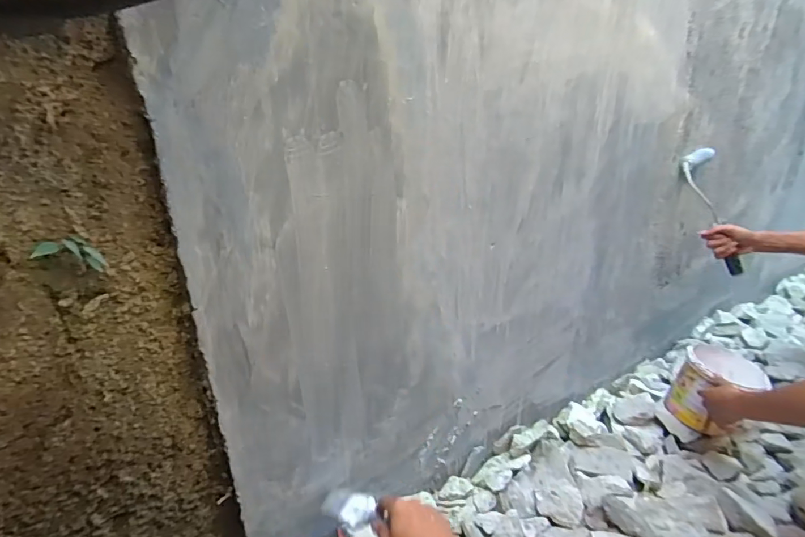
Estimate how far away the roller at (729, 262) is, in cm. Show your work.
Edges: (699, 147), (730, 275)
Physical size ≈ 33.0 cm
Size in the image = √((730 - 699)² + (275 - 147)²) = 132 px
Focal length ≈ 450 px
Distance from the camera = focal length × physical size / size in the image = 450 × 33.0 / 132 = 112.5 cm
